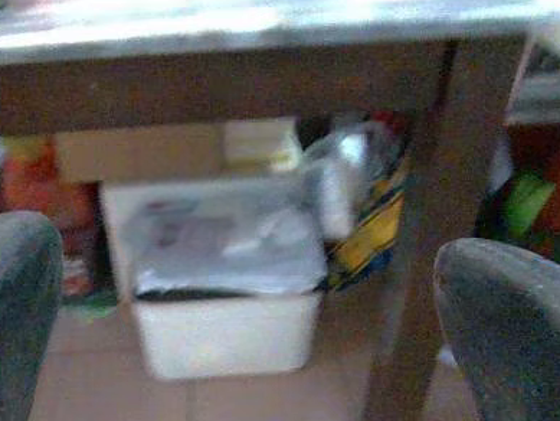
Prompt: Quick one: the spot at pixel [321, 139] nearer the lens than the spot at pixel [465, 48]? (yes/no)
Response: No.

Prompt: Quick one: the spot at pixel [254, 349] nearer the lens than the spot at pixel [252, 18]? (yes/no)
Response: No.

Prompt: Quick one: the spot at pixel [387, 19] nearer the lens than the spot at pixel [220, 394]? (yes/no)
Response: Yes.

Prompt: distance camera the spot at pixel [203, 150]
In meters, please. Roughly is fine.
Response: 1.05 m.

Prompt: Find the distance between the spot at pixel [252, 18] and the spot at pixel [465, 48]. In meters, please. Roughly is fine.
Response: 0.19 m.

